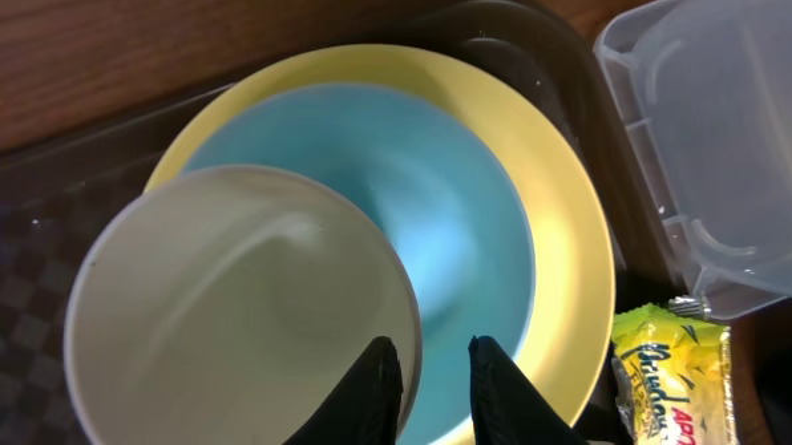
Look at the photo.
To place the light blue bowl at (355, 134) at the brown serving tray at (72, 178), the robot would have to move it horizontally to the left in the image.
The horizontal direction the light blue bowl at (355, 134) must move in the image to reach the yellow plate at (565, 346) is right.
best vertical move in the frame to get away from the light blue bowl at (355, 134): down
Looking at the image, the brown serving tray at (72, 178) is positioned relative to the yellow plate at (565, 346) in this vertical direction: up.
